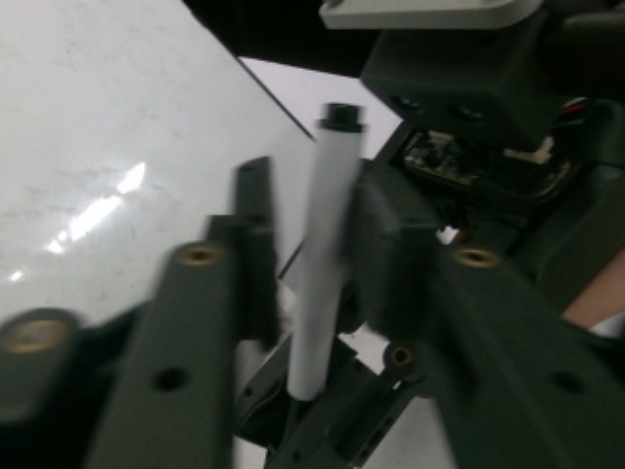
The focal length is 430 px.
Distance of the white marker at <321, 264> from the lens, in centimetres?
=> approx. 10.7 centimetres
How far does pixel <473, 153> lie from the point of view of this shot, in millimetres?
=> approx. 130 millimetres
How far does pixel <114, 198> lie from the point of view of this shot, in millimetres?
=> approx. 197 millimetres
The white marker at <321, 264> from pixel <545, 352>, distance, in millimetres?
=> approx. 58 millimetres
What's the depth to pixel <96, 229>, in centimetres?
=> approx. 18.7 centimetres
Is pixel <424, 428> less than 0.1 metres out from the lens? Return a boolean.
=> false
